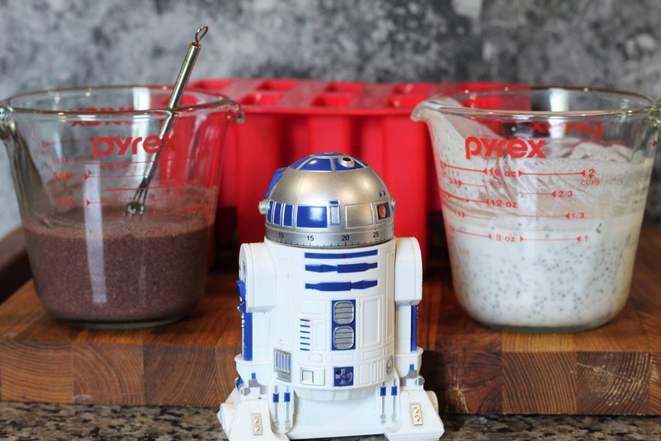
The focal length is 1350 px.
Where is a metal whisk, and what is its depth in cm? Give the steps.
Pixel: (168, 122)
Edge pixels: (132, 215), (202, 26)
Apparent size = sqrt((202 - 132)^2 + (215 - 26)^2) = 202 px
Physical size: about 9.4 cm
Distance = focal length * physical size / apparent size = 1350 * 9.4 / 202 = 62.8 cm
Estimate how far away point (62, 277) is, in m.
0.639
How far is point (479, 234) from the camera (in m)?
0.630
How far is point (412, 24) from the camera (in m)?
0.801
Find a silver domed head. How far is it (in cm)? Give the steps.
Pixel: (328, 203)
Edge pixels: (260, 201), (394, 205)
Apparent size = sqrt((394 - 260)^2 + (205 - 201)^2) = 134 px
Physical size: about 5.5 cm
Distance = focal length * physical size / apparent size = 1350 * 5.5 / 134 = 55.4 cm
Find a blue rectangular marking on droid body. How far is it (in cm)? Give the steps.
Pixel: (341, 254)
Edge pixels: (305, 256), (378, 253)
Apparent size = sqrt((378 - 305)^2 + (256 - 253)^2) = 73 px
Physical size: about 3.0 cm
Distance = focal length * physical size / apparent size = 1350 * 3.0 / 73 = 55.5 cm
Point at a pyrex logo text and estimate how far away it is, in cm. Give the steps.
Pixel: (504, 146)
Edge pixels: (466, 146), (542, 149)
Apparent size = sqrt((542 - 466)^2 + (149 - 146)^2) = 76 px
Physical size: about 3.5 cm
Distance = focal length * physical size / apparent size = 1350 * 3.5 / 76 = 62.2 cm
